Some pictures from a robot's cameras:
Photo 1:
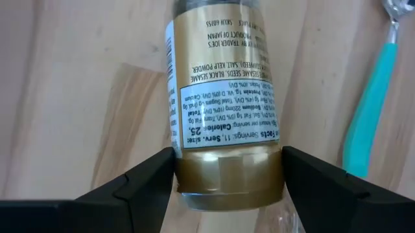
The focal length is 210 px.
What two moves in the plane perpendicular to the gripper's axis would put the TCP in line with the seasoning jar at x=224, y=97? Left by 0.1 inches / up by 1.3 inches.
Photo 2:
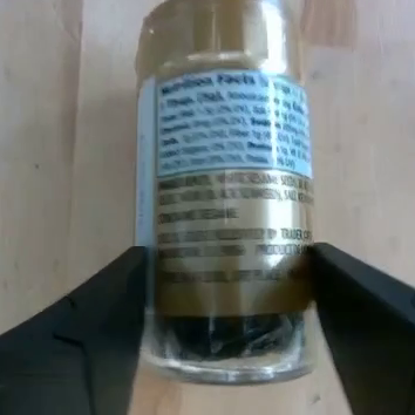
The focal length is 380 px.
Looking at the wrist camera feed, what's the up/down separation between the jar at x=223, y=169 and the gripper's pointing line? Up by 1.2 inches.
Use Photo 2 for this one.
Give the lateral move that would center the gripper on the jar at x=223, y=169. Left by 0.2 inches.
